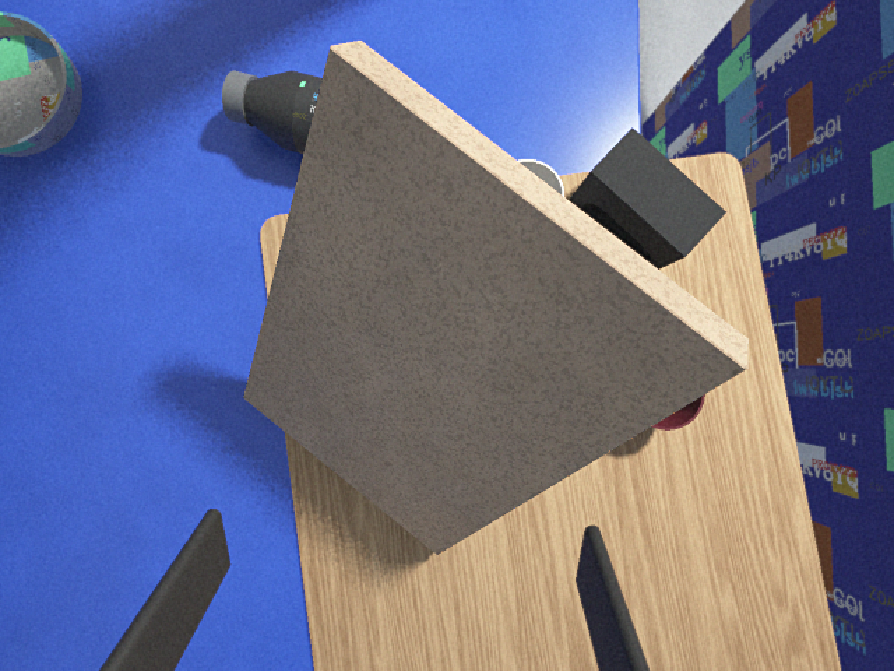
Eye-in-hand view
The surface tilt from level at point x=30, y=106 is 0°.
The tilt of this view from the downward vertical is 4°.
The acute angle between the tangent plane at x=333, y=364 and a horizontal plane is 49°.
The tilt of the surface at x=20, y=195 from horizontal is 0°.
